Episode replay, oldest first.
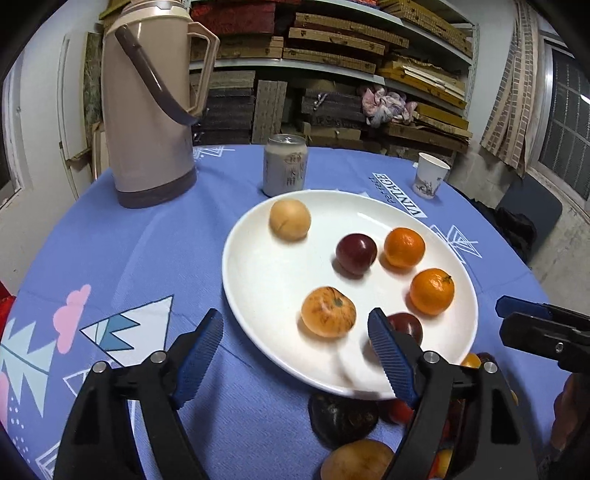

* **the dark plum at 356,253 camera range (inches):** 8.0
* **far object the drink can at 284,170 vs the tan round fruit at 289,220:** drink can
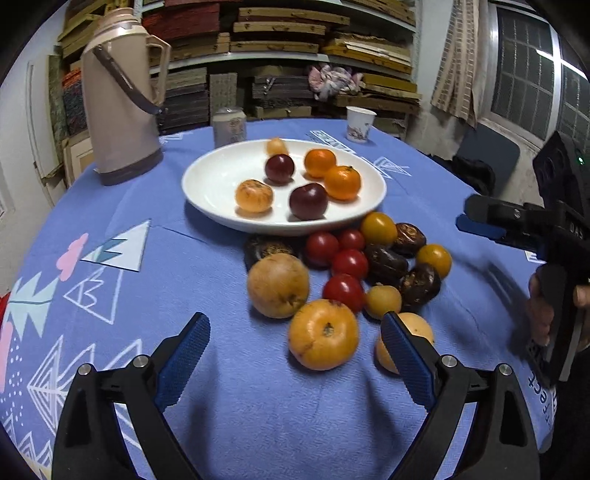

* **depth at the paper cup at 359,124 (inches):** 18.3
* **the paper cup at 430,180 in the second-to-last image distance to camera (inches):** 15.4
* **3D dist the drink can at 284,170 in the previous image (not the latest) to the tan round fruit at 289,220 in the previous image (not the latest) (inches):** 4.0
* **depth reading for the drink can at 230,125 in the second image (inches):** 13.7
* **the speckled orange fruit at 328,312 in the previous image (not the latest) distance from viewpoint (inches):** 5.9
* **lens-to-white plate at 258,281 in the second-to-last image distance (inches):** 7.8
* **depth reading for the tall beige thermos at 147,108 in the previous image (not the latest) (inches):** 8.2
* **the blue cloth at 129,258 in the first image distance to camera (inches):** 8.4
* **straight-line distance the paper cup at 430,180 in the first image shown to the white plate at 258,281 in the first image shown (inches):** 15.8
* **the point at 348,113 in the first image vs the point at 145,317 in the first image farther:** point at 348,113 in the first image
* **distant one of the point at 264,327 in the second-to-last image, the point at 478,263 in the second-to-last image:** point at 478,263 in the second-to-last image
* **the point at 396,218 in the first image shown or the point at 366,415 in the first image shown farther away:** point at 396,218 in the first image shown
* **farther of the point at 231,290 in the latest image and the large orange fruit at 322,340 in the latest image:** point at 231,290 in the latest image
